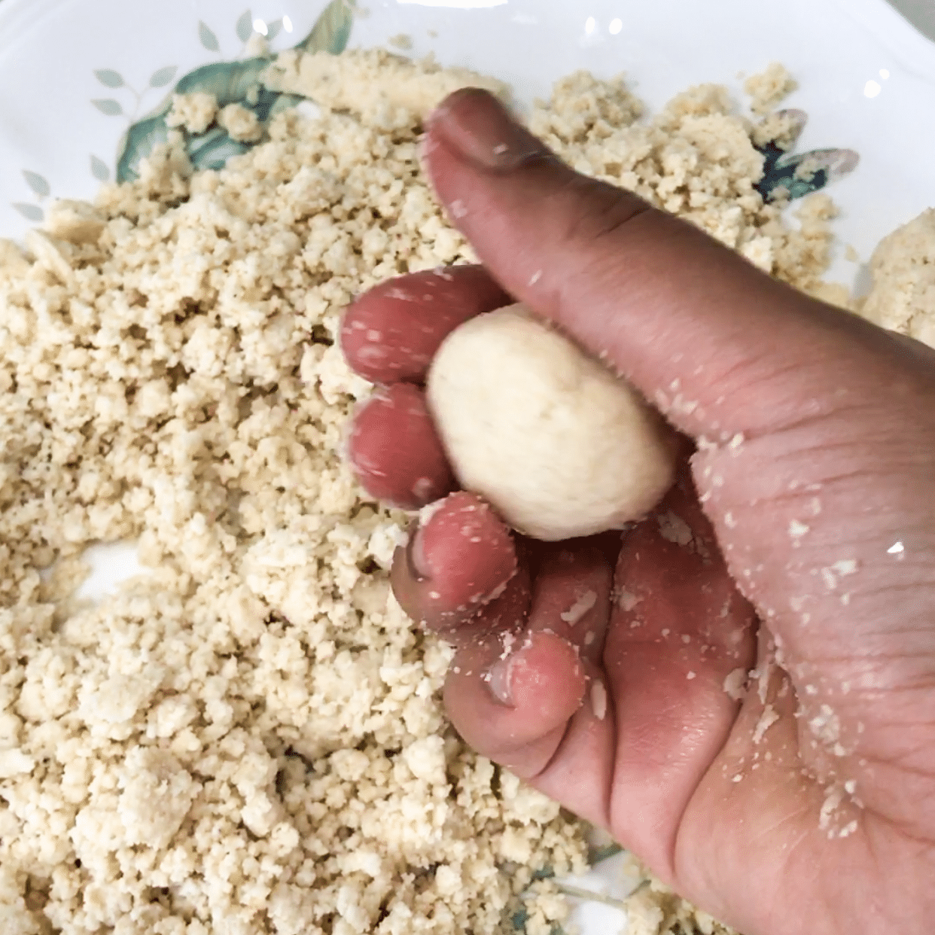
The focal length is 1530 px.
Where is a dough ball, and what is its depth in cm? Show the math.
Pixel: (545, 428)
Opposite edges: (443, 344), (644, 513)
Apparent size = sqrt((644 - 443)**2 + (513 - 344)**2) = 263 px
True size ~ 3.7 cm
Depth = focal length * true size / apparent size = 1530 * 3.7 / 263 = 21.5 cm
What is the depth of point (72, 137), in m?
0.295
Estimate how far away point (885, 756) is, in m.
0.196
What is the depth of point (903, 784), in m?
0.196
